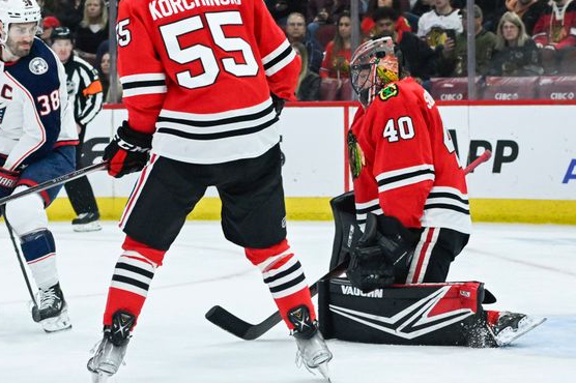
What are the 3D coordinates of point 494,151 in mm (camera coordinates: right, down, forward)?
(1303, -252, 16180)

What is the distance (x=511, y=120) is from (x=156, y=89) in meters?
9.67

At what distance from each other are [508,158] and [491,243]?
2.24m

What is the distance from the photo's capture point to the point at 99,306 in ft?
32.7

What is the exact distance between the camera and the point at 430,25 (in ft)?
54.3

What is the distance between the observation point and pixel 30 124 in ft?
29.4

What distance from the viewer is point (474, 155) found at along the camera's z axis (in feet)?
53.3

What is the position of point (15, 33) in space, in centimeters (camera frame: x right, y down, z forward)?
(-95, -55, 889)

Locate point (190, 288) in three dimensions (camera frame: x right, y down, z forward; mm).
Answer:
(-415, 411, 10878)

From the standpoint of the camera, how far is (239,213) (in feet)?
22.4

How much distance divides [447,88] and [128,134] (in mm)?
9745

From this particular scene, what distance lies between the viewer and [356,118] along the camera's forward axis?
8.23 metres

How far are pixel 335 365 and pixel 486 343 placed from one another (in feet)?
2.17

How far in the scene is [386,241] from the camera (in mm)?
7837

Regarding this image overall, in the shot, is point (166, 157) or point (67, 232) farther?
point (67, 232)

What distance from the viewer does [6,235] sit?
15.3m

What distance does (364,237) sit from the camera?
25.9 feet

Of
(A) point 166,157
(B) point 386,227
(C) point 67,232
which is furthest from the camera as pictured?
(C) point 67,232

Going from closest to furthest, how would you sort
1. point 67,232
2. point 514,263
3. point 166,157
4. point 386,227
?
point 166,157
point 386,227
point 514,263
point 67,232

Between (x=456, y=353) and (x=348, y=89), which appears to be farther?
(x=348, y=89)

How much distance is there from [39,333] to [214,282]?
8.42 feet

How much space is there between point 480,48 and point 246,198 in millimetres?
9508

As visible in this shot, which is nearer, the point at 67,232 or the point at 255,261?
the point at 255,261
